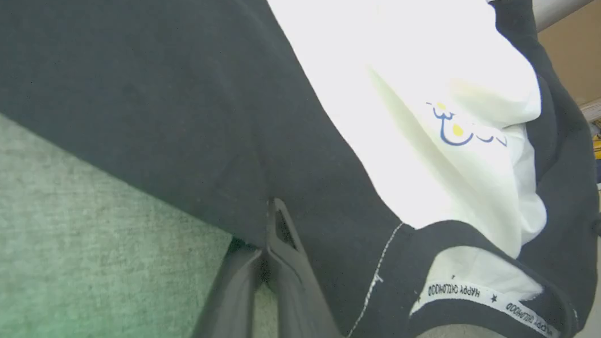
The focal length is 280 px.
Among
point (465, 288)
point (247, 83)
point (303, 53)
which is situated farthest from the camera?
point (465, 288)

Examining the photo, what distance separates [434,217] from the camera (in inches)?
6.07

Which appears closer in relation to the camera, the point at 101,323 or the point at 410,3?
the point at 101,323

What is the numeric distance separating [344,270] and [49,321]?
0.316 feet

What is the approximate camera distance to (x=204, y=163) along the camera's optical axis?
96 millimetres

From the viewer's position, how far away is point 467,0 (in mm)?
208

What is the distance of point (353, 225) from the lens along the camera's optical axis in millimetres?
125

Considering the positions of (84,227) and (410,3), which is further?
(410,3)

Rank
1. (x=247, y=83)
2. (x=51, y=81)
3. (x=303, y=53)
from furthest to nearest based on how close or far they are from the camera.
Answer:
(x=303, y=53) → (x=247, y=83) → (x=51, y=81)

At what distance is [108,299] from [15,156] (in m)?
0.049

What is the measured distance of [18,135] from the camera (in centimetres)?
7.0

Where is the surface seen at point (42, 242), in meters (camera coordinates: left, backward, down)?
(0.072, -0.070, 0.021)

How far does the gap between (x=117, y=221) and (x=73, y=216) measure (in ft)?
0.039

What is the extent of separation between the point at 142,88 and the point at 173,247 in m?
0.054

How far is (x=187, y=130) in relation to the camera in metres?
0.095

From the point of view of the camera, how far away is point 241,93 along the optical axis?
4.32 inches

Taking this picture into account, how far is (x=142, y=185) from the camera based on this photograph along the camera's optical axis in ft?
0.278

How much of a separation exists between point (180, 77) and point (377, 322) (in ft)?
0.407

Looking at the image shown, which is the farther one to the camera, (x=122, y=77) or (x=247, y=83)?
(x=247, y=83)

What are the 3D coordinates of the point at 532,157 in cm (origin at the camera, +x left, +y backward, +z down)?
(-17.7, -22.5, -0.8)

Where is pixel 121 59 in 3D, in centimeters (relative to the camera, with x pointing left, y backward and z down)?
(5.9, -8.6, -3.6)

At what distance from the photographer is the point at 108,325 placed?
0.076 metres

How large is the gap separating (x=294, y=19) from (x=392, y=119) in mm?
71
